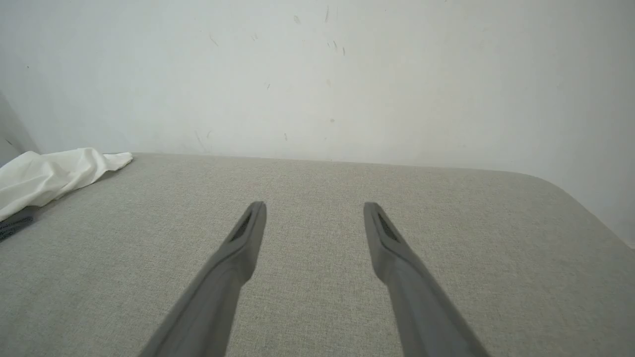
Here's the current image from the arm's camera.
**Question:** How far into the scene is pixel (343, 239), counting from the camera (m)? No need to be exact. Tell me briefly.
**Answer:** The range from the camera to pixel (343, 239) is 0.29m.

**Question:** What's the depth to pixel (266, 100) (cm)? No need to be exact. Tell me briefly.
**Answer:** The distance between the lens and pixel (266, 100) is 60cm.

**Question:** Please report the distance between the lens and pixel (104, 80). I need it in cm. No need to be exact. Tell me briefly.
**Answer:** The estimated depth of pixel (104, 80) from the camera is 65cm.

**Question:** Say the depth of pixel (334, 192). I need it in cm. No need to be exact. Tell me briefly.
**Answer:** From the lens, pixel (334, 192) is about 38cm away.

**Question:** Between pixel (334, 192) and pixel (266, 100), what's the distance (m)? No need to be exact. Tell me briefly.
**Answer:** Taking depth into account, pixel (334, 192) and pixel (266, 100) are 0.34m apart.

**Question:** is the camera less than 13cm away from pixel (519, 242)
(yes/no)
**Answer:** No

